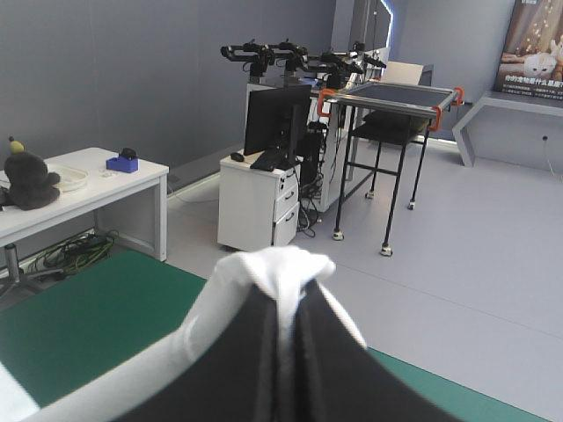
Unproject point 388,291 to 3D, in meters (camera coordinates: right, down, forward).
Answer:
(0.638, 0.601, 2.588)

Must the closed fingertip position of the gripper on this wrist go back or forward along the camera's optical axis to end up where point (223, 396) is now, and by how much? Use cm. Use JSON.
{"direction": "back", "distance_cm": 5.7}

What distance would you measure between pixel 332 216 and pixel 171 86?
1589mm

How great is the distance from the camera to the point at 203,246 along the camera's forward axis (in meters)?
2.880

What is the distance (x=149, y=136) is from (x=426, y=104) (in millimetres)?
1931

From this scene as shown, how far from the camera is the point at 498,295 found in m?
2.647

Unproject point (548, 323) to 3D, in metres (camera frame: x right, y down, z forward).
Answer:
(1.496, 0.744, 2.452)

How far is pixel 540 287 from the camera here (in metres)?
2.765

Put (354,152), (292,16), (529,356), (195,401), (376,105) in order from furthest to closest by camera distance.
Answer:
(292,16) > (354,152) > (376,105) > (529,356) > (195,401)

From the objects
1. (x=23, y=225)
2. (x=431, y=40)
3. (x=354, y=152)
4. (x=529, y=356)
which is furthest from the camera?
(x=431, y=40)

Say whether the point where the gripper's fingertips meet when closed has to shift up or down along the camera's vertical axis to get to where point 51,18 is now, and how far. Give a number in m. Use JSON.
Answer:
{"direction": "up", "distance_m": 0.939}

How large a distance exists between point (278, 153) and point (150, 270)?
1.633 meters

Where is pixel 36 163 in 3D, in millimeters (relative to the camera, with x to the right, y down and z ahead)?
(-989, -107, 1775)

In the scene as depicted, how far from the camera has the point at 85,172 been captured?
2098 millimetres

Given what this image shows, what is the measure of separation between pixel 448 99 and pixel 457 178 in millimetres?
1863

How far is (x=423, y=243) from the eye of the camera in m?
3.178

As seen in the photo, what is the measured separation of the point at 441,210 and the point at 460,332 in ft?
5.190

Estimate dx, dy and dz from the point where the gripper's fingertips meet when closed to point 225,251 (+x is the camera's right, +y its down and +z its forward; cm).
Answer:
(-36.2, 37.1, 271.5)

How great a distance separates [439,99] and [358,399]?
9.914 feet

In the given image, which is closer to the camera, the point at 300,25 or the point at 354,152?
the point at 354,152

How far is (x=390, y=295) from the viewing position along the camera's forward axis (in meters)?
2.552

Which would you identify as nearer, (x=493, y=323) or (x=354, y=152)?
(x=493, y=323)

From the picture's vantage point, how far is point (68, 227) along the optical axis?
2664 millimetres

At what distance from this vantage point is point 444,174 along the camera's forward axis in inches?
180.26

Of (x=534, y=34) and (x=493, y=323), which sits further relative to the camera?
(x=534, y=34)

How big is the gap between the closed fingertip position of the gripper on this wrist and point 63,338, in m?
0.901

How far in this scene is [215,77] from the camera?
3.736 m
